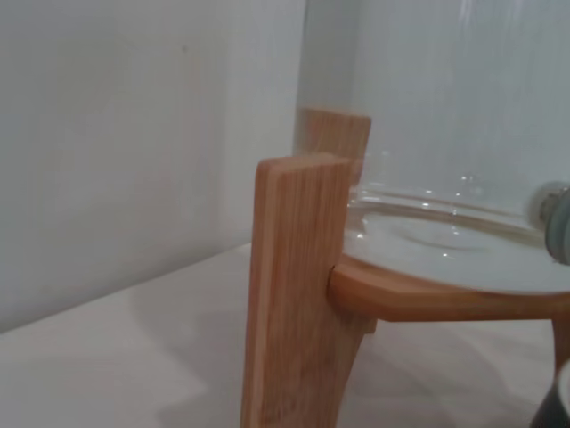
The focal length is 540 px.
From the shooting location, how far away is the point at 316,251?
0.625 ft

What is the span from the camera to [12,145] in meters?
0.29

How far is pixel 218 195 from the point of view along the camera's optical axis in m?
0.42

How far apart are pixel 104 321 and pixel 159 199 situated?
9.3 cm

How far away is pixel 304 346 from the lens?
204 millimetres

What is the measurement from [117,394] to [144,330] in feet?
0.18

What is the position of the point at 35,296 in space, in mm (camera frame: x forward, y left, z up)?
(335, 149, -49)

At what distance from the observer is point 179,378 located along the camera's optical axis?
0.29m

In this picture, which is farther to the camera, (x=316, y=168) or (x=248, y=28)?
(x=248, y=28)

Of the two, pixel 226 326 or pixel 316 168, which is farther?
pixel 226 326

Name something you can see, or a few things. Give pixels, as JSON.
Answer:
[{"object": "faucet", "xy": [557, 223]}, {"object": "cup", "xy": [557, 408]}]

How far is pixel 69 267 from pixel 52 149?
0.258 ft

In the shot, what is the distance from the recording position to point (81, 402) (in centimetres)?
27.1

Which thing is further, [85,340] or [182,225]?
[182,225]

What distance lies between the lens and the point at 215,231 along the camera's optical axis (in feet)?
1.43

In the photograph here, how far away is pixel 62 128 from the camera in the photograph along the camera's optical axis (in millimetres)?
310

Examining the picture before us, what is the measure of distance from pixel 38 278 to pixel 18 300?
0.02 m

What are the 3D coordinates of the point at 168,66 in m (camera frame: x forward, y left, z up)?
(0.349, 0.071, 0.096)
